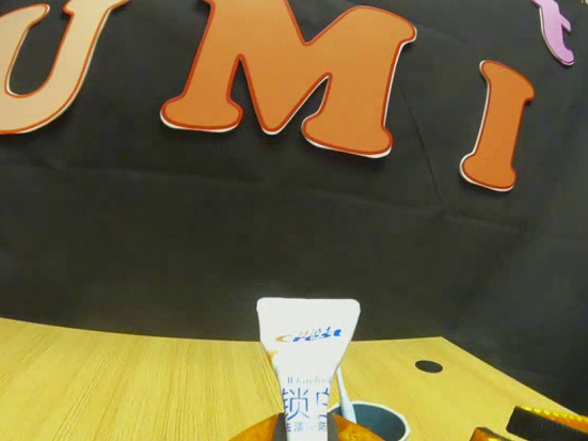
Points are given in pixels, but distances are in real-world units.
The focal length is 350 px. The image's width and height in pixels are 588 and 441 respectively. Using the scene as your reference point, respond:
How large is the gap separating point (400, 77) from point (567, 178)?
0.566 metres

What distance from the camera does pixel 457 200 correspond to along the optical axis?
0.639m

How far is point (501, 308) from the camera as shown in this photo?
726 millimetres

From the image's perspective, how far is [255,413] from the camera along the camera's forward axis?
0.405m

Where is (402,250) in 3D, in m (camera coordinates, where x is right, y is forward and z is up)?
(0.212, 0.639, -0.062)

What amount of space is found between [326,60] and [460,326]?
71.9cm

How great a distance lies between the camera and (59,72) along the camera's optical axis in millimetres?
410

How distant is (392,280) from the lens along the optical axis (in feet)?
2.143

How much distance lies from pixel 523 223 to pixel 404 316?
1.288 ft

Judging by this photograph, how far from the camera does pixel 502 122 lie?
617 mm

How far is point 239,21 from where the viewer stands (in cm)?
46.7

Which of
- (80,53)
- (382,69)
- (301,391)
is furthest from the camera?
(382,69)

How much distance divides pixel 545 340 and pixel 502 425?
44.5 centimetres

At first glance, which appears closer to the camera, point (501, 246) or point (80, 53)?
point (80, 53)

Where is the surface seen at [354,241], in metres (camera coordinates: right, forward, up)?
(0.111, 0.617, -0.043)

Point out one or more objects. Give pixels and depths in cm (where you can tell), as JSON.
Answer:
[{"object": "pale blue-lined cup", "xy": [383, 421]}, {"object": "light wooden desktop", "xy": [50, 419], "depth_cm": 27.7}, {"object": "white toothpaste tube", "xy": [305, 362], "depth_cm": 12.8}]

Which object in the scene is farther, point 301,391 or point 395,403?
point 395,403

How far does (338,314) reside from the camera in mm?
142
